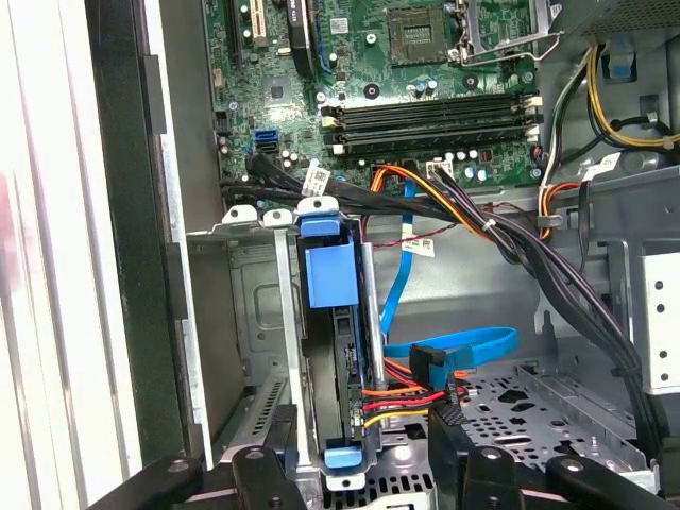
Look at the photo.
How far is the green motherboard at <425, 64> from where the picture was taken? It's roughly 317 mm from the lens.
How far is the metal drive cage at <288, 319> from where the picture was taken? It's roughly 187 mm from the lens.
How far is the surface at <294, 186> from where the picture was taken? It's roughly 259 mm from the lens.
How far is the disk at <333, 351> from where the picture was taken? It's roughly 190 mm from the lens.
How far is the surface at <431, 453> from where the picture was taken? It's roughly 141 mm from the lens.
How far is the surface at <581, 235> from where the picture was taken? It's roughly 255 mm from the lens.
